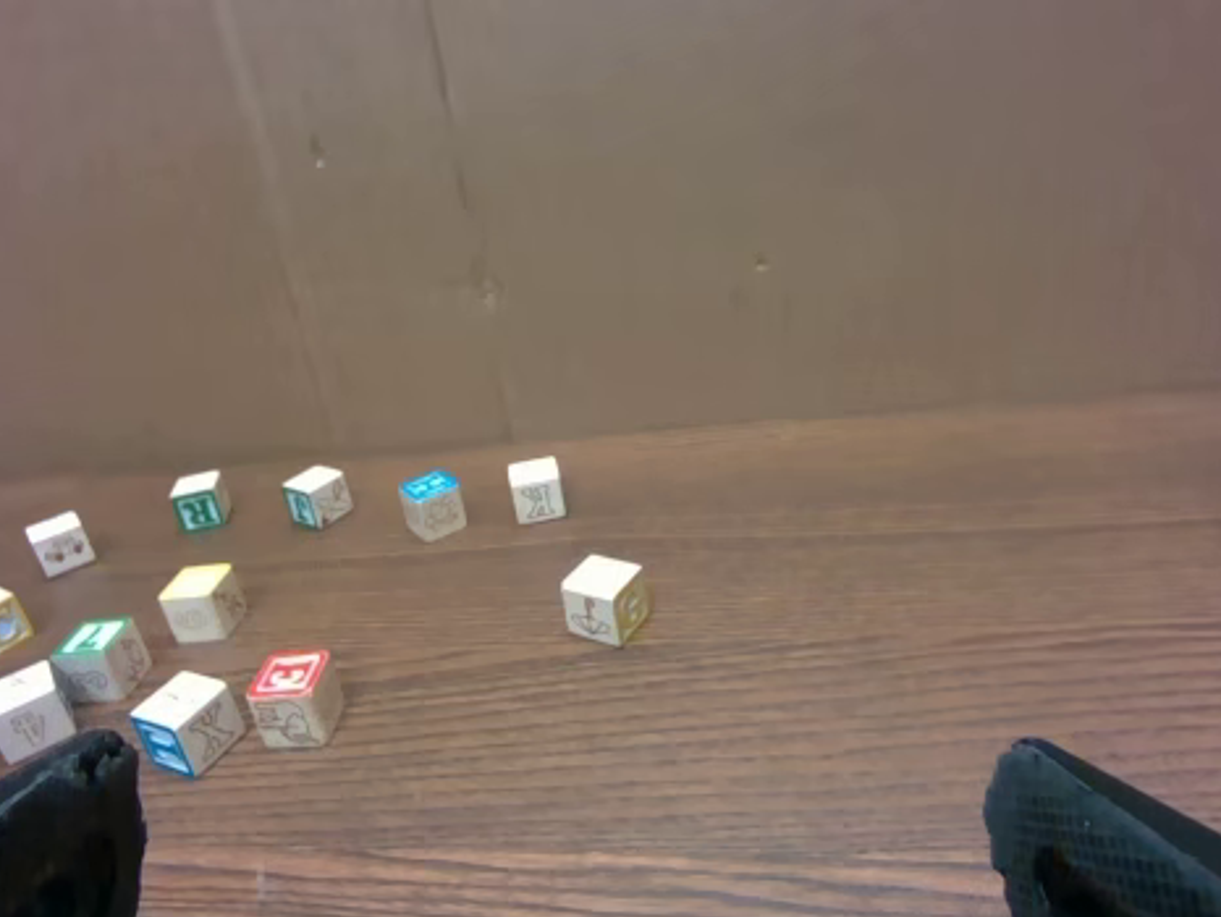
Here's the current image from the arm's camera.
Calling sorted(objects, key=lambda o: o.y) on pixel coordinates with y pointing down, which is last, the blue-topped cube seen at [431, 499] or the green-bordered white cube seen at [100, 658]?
The green-bordered white cube
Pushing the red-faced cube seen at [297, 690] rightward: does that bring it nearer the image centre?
Yes
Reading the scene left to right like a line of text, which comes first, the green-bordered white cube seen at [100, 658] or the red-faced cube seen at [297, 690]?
The green-bordered white cube
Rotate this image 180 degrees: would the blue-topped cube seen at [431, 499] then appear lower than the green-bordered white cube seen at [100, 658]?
Yes
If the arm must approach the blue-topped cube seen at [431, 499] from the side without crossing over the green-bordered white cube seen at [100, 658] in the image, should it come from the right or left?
Right
